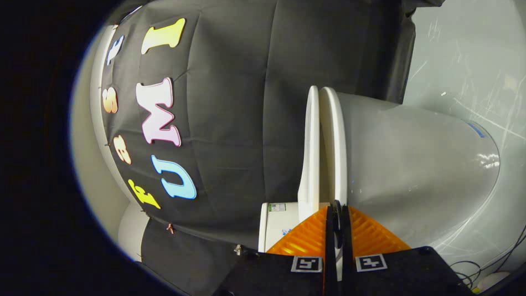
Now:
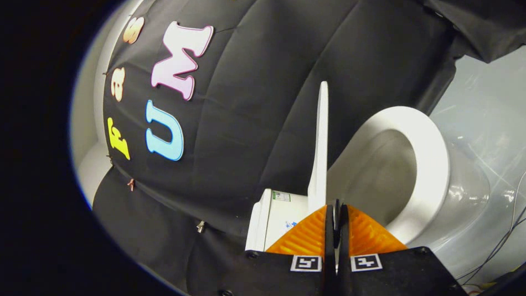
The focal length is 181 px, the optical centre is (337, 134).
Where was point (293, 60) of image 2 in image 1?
[244, 80]
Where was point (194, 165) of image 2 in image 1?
[209, 198]
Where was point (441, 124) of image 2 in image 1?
[421, 86]
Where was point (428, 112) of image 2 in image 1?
[405, 78]
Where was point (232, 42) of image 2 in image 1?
[190, 85]
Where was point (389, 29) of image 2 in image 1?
[321, 14]
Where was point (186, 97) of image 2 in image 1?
[177, 143]
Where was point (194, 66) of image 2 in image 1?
[170, 116]
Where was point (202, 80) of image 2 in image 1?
[182, 125]
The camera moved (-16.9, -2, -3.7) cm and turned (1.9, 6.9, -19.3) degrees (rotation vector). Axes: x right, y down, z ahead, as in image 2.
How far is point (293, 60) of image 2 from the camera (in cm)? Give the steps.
Same point in image 1: (244, 80)
Lens distortion: too large to triangulate
Depth ≈ 61.5 cm
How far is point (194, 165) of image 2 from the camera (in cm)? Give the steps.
Same point in image 1: (209, 198)
Lens distortion: too large to triangulate
Depth ≈ 71.3 cm
